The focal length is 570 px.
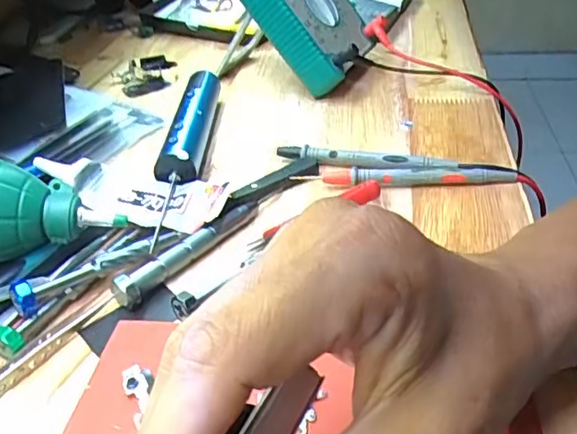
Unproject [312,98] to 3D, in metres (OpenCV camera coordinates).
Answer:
(0.021, -0.106, 0.513)

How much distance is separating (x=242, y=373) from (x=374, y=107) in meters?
0.406

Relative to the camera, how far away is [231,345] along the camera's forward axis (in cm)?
11.6

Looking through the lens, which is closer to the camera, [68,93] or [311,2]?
[68,93]

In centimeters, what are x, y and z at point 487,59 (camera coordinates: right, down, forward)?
(75.4, -59.3, 217.2)

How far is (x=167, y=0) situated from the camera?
79.0cm

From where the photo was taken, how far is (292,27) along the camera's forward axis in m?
0.475

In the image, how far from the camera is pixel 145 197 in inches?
14.72

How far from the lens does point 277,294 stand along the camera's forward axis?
4.82 inches

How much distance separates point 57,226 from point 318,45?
0.267 meters

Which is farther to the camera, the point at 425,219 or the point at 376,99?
the point at 376,99

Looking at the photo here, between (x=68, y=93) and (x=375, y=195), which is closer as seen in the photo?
(x=375, y=195)

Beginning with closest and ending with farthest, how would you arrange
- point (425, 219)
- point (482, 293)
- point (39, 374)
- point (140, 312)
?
1. point (482, 293)
2. point (39, 374)
3. point (140, 312)
4. point (425, 219)

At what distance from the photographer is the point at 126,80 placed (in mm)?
577

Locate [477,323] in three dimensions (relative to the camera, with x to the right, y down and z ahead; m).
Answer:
(0.048, 0.027, 0.145)

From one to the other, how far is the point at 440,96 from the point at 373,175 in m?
0.159

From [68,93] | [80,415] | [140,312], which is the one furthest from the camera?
[68,93]

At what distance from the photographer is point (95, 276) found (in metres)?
0.315

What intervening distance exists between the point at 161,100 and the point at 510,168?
32.6cm

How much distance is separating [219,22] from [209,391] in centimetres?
61.6

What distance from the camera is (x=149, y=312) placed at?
0.309m

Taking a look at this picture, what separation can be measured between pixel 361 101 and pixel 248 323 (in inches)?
15.74

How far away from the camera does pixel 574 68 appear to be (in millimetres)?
2160
